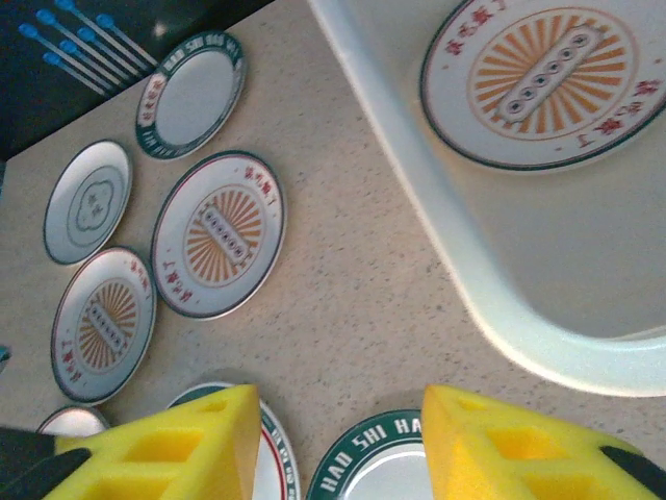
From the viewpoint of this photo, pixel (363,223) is 35.8 cm away.
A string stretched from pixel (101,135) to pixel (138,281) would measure 27.4 cm.
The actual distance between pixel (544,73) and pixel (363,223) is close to 18.1 cm.
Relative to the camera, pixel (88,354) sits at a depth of 47.5 cm.
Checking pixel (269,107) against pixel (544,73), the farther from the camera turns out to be pixel (269,107).
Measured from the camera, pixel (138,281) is 46.3 cm away.
